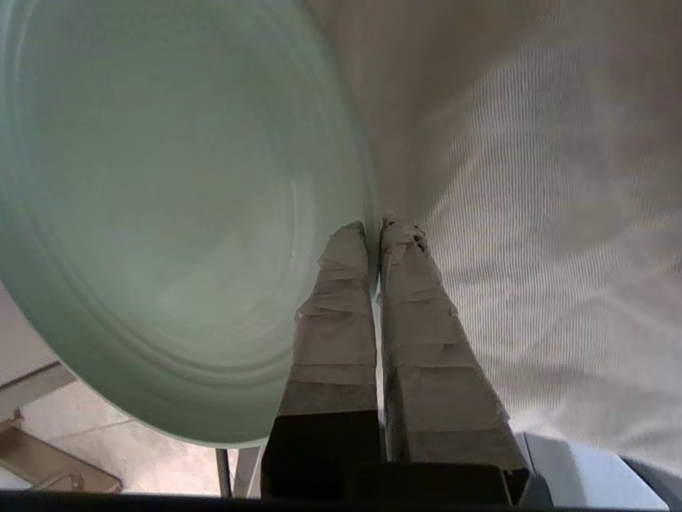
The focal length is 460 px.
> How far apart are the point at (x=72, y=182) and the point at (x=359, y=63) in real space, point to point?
approx 14.3 cm
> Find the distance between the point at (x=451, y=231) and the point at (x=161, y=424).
Somewhere around 15.0 cm.
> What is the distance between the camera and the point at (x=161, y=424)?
I'd estimate 19.6 cm.
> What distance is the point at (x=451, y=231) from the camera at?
It's roughly 13.2 cm from the lens.
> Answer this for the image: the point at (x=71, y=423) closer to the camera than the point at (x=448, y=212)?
no
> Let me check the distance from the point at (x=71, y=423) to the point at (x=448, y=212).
Roughly 155.2 cm.
